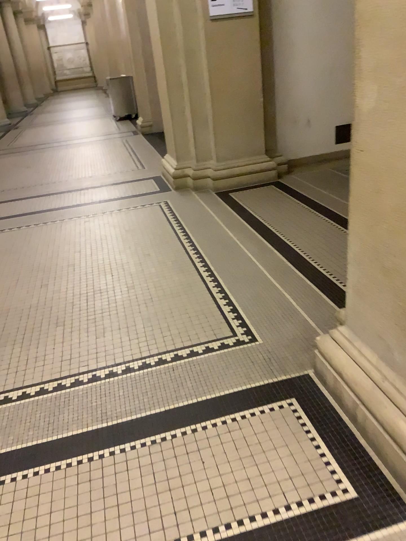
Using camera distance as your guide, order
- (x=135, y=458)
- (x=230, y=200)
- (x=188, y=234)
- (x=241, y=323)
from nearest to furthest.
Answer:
(x=135, y=458), (x=241, y=323), (x=188, y=234), (x=230, y=200)

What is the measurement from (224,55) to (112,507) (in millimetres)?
4015

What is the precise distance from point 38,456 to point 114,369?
54 centimetres

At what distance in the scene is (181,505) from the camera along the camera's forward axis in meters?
1.47

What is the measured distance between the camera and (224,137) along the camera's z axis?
469 cm

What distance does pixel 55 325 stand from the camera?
2607 mm

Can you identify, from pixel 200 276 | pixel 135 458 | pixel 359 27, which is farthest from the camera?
pixel 200 276

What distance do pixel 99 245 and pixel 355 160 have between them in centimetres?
265

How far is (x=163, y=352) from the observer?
224 cm

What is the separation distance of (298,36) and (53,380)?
4.21 m

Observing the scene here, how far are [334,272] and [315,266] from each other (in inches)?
5.8

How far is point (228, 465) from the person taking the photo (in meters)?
1.60

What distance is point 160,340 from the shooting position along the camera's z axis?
2350 millimetres

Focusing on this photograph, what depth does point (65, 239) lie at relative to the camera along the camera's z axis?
394cm

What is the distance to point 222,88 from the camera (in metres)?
4.46

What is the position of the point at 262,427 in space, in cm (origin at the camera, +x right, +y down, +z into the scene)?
(23, 62, 173)

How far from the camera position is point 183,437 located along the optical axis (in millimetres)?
1729

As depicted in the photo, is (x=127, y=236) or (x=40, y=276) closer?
(x=40, y=276)

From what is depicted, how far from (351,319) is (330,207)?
2312 mm

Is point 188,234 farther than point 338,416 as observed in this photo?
Yes

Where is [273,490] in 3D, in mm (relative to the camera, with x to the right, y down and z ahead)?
(232, 742, 1483)

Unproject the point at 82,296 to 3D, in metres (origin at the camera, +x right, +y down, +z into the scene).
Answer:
(-0.77, 0.20, 2.91)
